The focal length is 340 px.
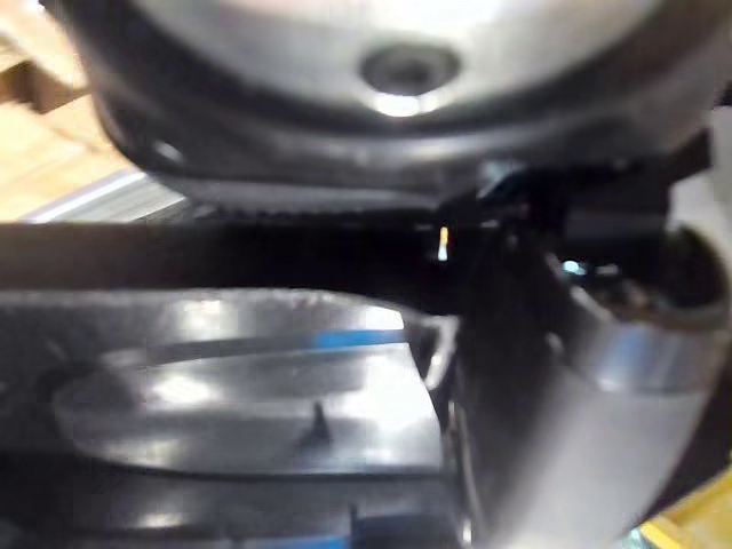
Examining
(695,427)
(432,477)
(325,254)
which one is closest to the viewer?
(325,254)

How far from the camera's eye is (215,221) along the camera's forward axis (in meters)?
0.079

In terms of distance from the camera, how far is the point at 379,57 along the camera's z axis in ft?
0.139

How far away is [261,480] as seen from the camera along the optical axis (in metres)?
0.109

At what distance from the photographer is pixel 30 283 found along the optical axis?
8.0 cm

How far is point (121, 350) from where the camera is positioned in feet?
0.303

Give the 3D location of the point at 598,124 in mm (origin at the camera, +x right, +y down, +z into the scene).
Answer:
(31, -24, 48)

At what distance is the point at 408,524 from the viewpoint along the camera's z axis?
9.3cm

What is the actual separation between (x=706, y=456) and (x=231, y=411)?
0.175 m

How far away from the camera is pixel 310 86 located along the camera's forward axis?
45mm

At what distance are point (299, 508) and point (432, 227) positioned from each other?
0.313 feet

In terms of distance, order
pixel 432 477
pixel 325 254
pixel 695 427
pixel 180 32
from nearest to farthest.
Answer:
pixel 180 32
pixel 325 254
pixel 432 477
pixel 695 427

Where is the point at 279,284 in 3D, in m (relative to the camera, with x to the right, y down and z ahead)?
(-0.023, -0.002, 0.077)

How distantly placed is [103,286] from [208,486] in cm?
7.0

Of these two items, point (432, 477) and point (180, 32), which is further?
point (432, 477)

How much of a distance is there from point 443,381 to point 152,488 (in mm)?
98

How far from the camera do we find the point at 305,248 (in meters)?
0.077

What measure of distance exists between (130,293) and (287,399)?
0.160 feet

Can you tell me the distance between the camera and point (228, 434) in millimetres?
105

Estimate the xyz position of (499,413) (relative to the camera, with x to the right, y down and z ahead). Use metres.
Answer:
(0.020, 0.021, 0.059)

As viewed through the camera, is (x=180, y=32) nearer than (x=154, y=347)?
Yes

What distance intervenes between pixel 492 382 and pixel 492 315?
1.2 cm

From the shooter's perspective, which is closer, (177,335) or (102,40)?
(102,40)
